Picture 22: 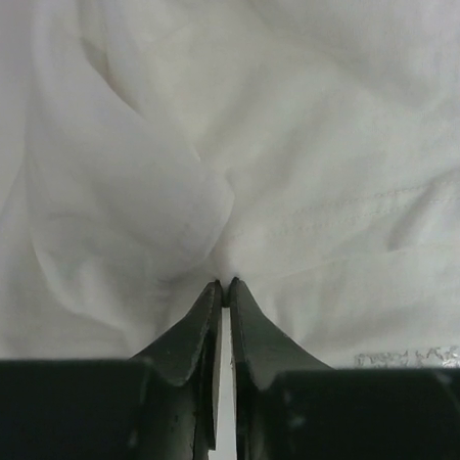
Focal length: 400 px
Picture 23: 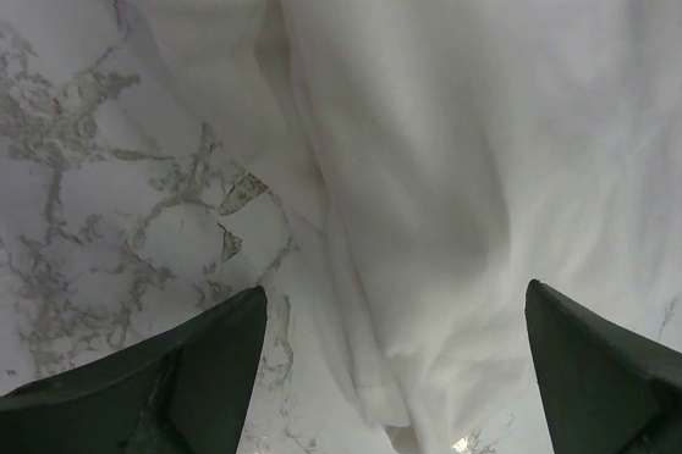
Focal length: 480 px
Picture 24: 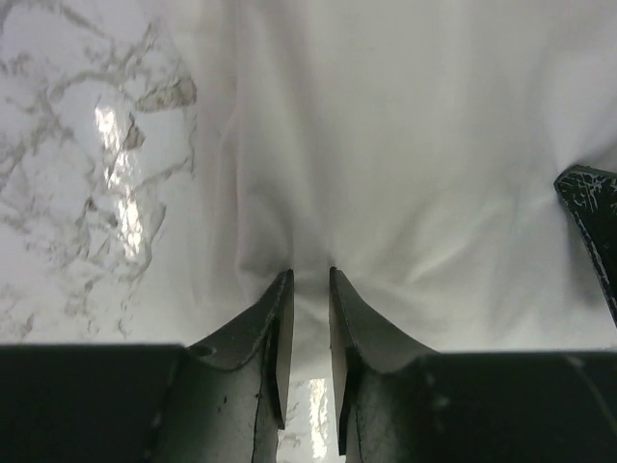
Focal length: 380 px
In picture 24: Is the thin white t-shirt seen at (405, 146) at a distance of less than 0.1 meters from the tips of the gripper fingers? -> Yep
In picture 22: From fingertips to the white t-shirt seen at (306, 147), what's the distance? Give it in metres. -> About 0.059 meters from the white t-shirt seen at (306, 147).
